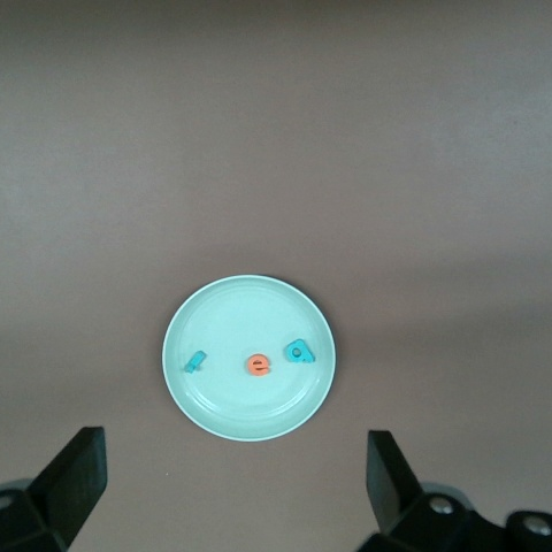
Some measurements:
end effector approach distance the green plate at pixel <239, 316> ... 35.9 centimeters
